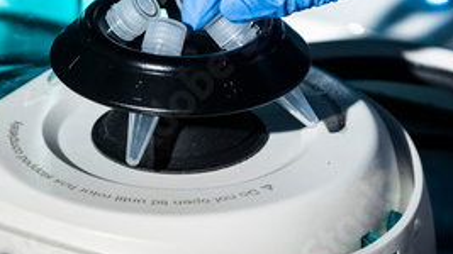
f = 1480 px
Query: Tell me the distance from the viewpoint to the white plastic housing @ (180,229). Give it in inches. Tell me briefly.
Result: The distance between the lens and the white plastic housing @ (180,229) is 15.4 in.
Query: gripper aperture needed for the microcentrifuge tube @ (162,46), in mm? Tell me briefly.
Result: From the image, the width of the microcentrifuge tube @ (162,46) is estimated at 10 mm.
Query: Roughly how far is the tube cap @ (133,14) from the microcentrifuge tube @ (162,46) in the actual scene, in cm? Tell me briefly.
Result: The estimated distance from the microcentrifuge tube @ (162,46) to the tube cap @ (133,14) is 1.3 cm.
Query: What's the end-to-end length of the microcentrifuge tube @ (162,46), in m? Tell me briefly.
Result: Measured end to end, the microcentrifuge tube @ (162,46) is approximately 0.043 m.
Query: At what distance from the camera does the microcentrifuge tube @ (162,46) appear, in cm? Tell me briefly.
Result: The range from the camera to the microcentrifuge tube @ (162,46) is 41.8 cm.
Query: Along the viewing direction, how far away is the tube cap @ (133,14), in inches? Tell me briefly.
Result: In camera coordinates, the tube cap @ (133,14) has a depth of 16.6 in.
